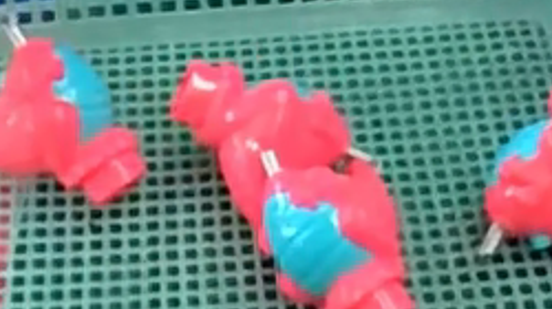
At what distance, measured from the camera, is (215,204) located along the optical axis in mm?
510

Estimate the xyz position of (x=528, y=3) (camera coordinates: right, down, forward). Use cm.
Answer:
(11.5, -6.9, 57.1)

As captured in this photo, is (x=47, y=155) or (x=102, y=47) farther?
(x=102, y=47)

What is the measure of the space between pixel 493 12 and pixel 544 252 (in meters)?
0.136

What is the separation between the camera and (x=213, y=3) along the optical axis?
0.563 metres

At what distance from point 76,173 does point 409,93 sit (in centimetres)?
16.5

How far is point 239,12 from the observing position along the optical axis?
564mm

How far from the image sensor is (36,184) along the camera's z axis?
1.639 ft

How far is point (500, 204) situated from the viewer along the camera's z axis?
47.3cm

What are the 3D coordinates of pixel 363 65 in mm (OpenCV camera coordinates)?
(40, -41, 574)

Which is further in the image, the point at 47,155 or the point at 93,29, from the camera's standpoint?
the point at 93,29

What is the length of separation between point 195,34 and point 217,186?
87mm

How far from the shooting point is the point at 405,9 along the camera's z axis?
22.34 inches

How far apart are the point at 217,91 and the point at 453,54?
13.6 cm

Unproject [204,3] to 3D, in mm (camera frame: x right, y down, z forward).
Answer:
(-32, -68, 562)

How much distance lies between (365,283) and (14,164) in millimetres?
150

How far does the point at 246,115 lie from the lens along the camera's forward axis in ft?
1.589

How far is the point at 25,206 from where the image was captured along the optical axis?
0.507 m

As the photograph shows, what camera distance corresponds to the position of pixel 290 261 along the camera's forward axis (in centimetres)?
45.7
